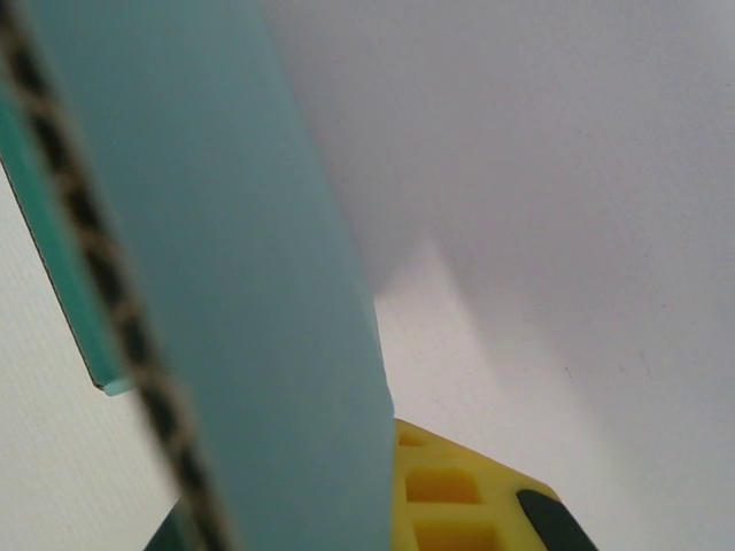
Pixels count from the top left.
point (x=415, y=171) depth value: 20 cm
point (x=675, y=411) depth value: 20 cm
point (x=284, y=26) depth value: 20 cm
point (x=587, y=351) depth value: 20 cm
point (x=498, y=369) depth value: 20 cm
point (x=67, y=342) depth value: 22 cm
